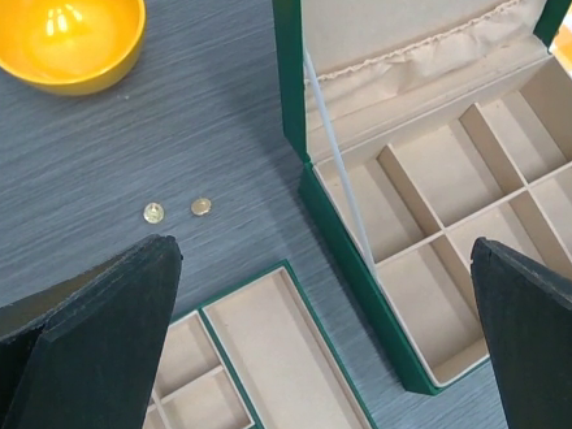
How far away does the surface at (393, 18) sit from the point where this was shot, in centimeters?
About 30.0 centimeters.

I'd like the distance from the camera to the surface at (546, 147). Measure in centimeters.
About 42.0 centimeters.

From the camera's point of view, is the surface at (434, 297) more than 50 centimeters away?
No.

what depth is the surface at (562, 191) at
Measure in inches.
About 16.2 inches.

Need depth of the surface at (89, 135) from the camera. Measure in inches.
About 15.9 inches.

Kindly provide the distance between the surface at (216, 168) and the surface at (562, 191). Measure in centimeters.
About 28.8 centimeters.

